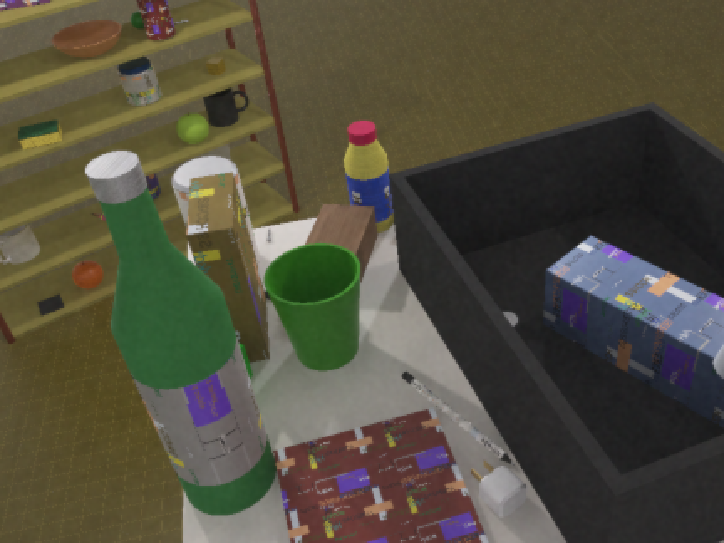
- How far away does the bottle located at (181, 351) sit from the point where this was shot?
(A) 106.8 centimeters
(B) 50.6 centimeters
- B
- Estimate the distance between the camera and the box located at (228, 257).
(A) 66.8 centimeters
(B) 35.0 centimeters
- A
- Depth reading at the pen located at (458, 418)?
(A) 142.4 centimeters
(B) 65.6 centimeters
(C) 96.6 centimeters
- B
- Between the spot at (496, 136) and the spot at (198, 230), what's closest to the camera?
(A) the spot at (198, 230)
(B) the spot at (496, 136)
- A
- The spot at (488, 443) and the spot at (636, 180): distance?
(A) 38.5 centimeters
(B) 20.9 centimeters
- A
